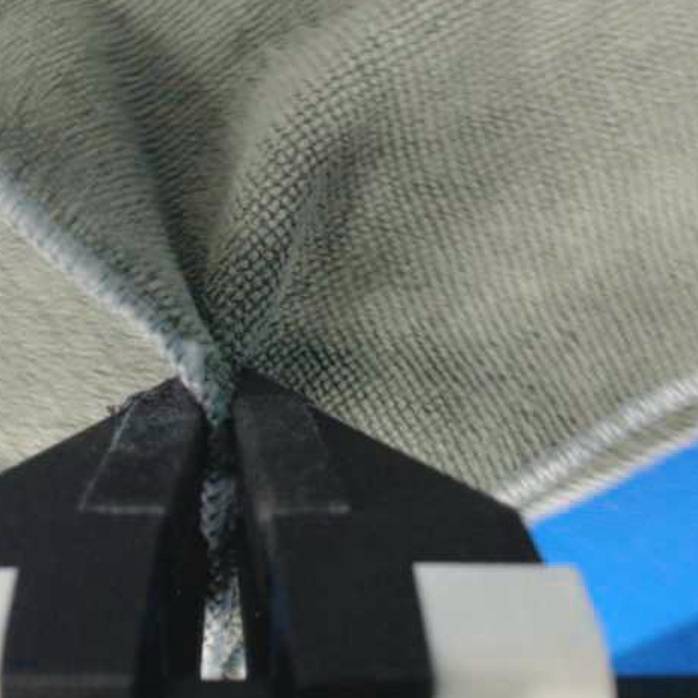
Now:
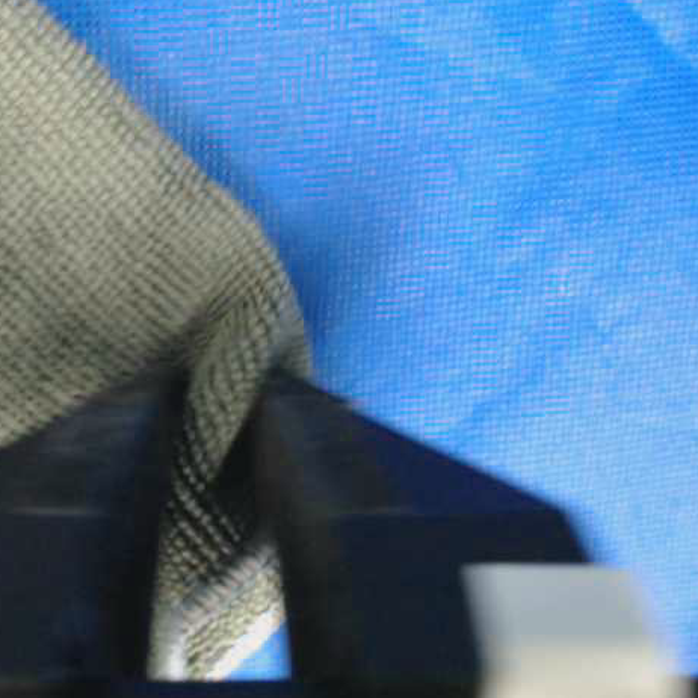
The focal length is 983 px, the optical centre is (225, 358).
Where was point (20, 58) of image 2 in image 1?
out of view
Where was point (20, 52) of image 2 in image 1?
out of view
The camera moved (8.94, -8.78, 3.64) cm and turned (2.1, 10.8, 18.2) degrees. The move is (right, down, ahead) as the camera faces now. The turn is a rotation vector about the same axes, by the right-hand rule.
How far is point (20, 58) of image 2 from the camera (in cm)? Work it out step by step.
Match in image 1: out of view, so can't triangulate
Depth ≈ 16.6 cm
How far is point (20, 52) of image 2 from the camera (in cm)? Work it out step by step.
Match in image 1: out of view, so can't triangulate
Depth ≈ 16.6 cm
